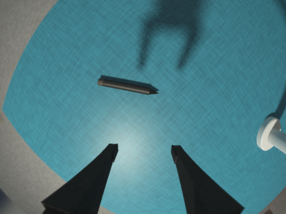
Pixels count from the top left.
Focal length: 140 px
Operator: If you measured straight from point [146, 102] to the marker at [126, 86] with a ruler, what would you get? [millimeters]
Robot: Estimated: 45 millimeters.
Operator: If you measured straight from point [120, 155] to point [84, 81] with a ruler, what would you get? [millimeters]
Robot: Estimated: 159 millimeters.
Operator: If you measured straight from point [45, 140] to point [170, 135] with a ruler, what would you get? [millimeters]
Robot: Estimated: 286 millimeters.
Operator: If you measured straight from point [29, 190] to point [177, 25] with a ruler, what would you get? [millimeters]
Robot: Estimated: 3022 millimeters.
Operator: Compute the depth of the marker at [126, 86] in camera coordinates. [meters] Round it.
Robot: The camera is 0.22 meters from the marker at [126, 86].
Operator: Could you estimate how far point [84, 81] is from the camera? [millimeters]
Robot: Around 228 millimeters.
